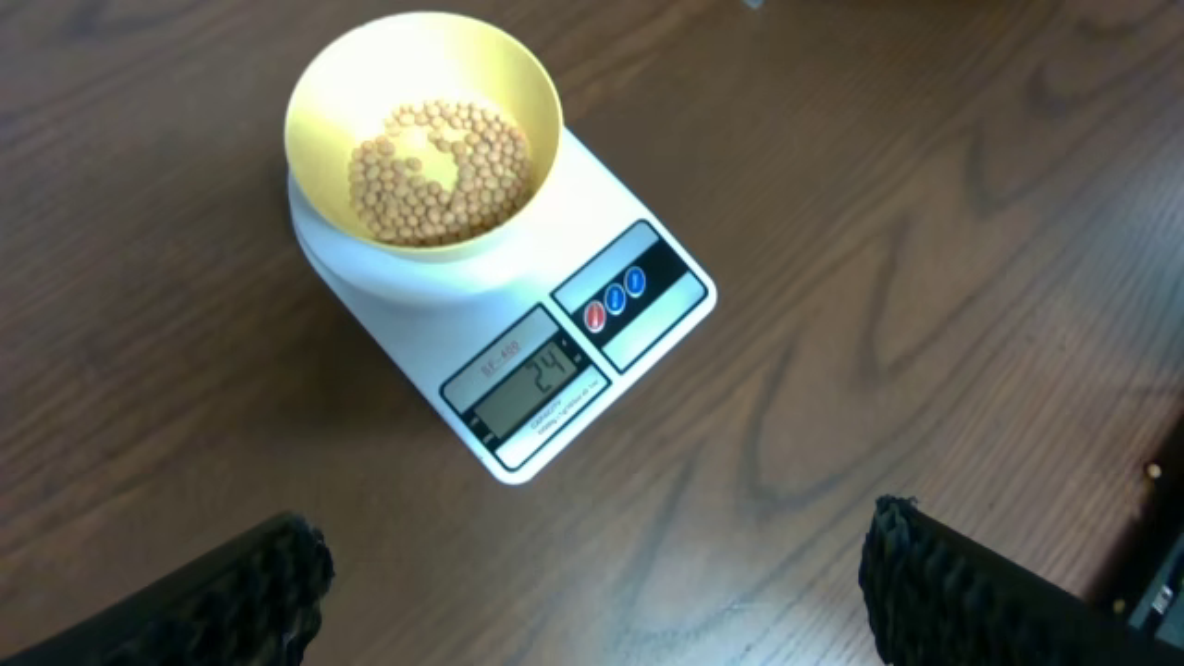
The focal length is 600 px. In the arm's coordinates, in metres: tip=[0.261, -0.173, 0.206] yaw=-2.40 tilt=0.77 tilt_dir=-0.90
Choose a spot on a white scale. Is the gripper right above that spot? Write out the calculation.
White scale: pixel (520, 354)
Going straight down, the gripper lands at: (560, 533)
Offset right in the picture: about -0.023 m
Offset up in the picture: about 0.085 m
Picture right, in the arm's axes = (cos(yaw), sin(yaw)) = (cos(-2.40), sin(-2.40)) = (-0.737, -0.675)
Picture up, in the arm's axes = (-sin(yaw), cos(yaw)) = (0.675, -0.737)
Move = offset right * picture right + offset up * picture up = -0.023 * (-0.737, -0.675) + 0.085 * (0.675, -0.737) = (0.074, -0.047) m
Goal = tip + move = (0.261, -0.173) + (0.074, -0.047) = (0.335, -0.220) m
Distance to move = sqrt(0.074^2 + (-0.047)^2) = 0.088 m
Lined up (within 0.02 m)? 0.088 >= 0.02, so no
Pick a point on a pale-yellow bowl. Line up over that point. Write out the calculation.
Pale-yellow bowl: pixel (420, 56)
Going straight down, the gripper lands at: (560, 533)
Offset right in the picture: about -0.075 m
Offset up in the picture: about 0.218 m
Picture right, in the arm's axes = (cos(yaw), sin(yaw)) = (cos(-2.40), sin(-2.40)) = (-0.737, -0.675)
Picture up, in the arm's axes = (-sin(yaw), cos(yaw)) = (0.675, -0.737)
Move = offset right * picture right + offset up * picture up = -0.075 * (-0.737, -0.675) + 0.218 * (0.675, -0.737) = (0.202, -0.110) m
Goal = tip + move = (0.261, -0.173) + (0.202, -0.110) = (0.463, -0.283) m
Distance to move = sqrt(0.202^2 + (-0.110)^2) = 0.230 m
Lined up before moving (within 0.02 m)? 0.230 >= 0.02, so no
